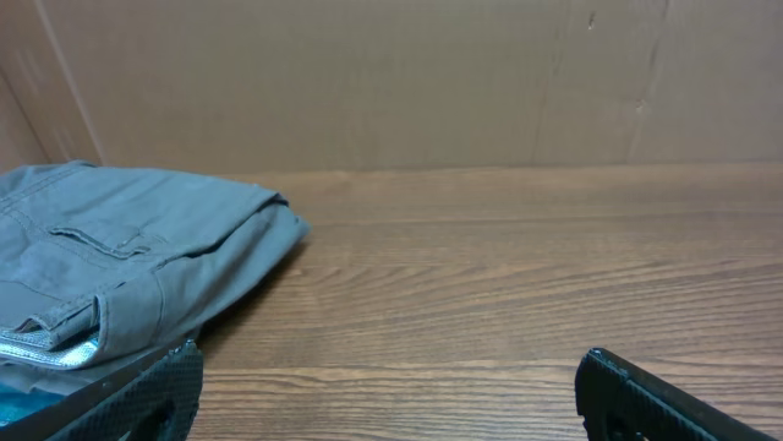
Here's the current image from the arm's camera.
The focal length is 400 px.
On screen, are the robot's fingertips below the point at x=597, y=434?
no

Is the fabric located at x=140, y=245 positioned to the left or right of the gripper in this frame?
left

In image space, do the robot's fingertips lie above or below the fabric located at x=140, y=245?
below

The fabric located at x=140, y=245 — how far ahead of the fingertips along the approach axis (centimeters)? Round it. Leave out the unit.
22

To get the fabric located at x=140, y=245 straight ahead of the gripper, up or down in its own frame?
down

